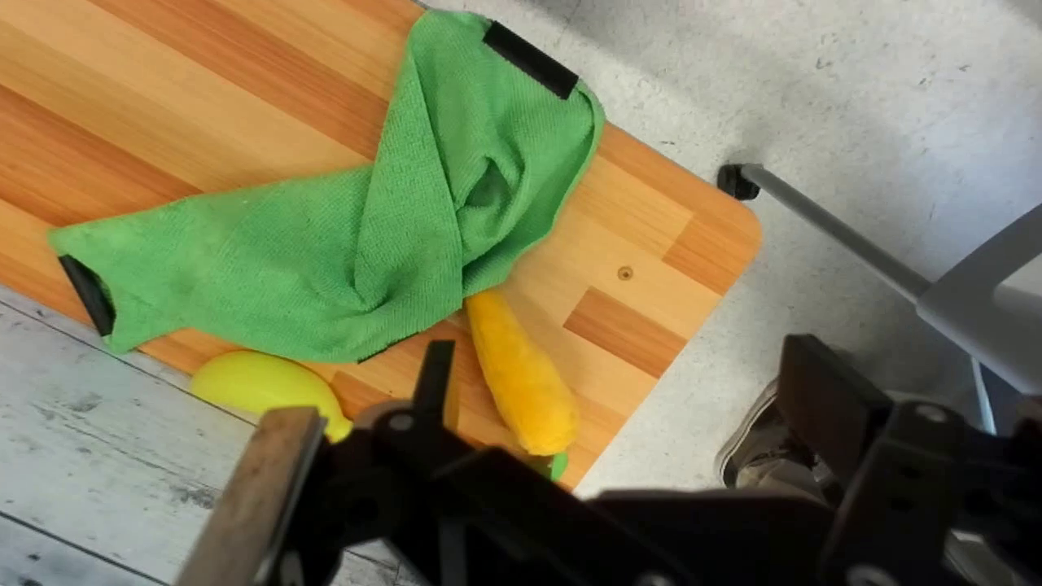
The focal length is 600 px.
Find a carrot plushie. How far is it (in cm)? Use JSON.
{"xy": [522, 374], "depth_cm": 31.5}
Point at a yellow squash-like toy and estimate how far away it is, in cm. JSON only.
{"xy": [264, 383], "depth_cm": 33.4}
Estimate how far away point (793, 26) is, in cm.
84.4
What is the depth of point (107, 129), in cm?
31.7
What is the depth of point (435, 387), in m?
0.13
